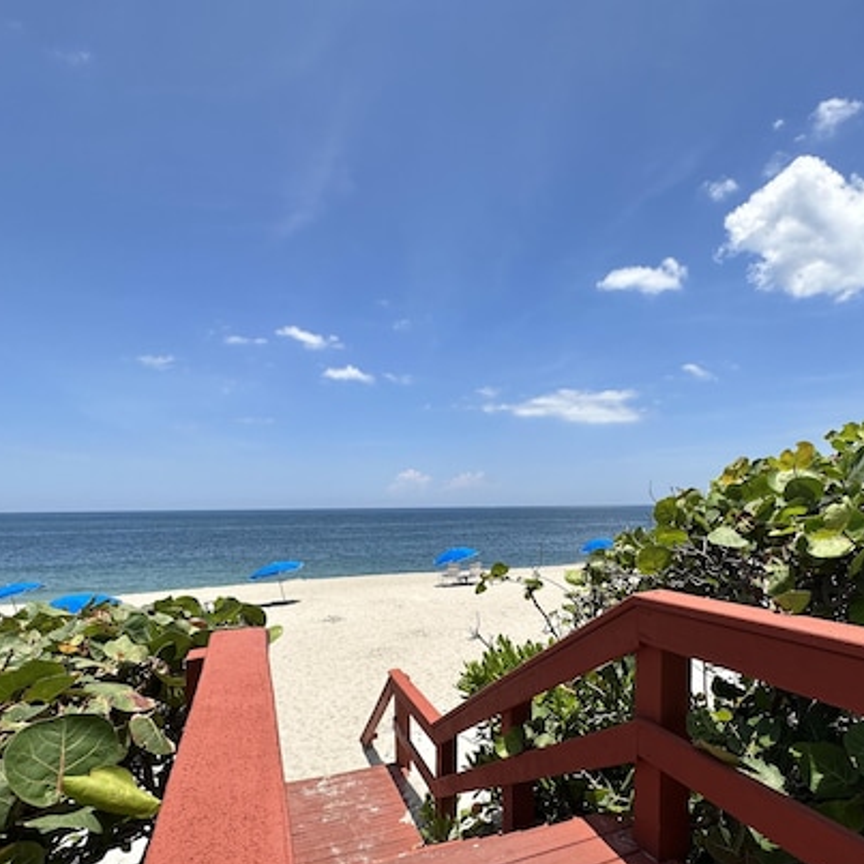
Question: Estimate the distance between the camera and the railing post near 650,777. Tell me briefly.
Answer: It's about 8.9 feet away.

